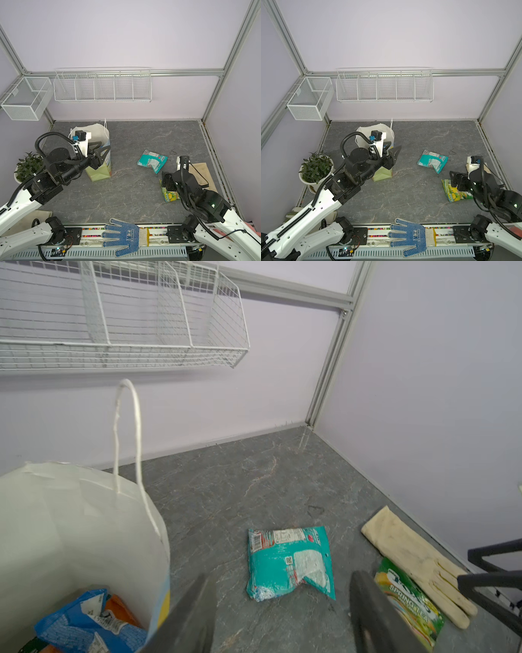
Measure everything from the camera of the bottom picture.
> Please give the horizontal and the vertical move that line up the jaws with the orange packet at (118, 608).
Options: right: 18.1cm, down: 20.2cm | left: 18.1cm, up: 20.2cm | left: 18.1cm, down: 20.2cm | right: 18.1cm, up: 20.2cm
left: 18.1cm, down: 20.2cm
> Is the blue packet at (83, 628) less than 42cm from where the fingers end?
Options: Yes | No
Yes
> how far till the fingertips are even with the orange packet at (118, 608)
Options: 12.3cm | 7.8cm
12.3cm
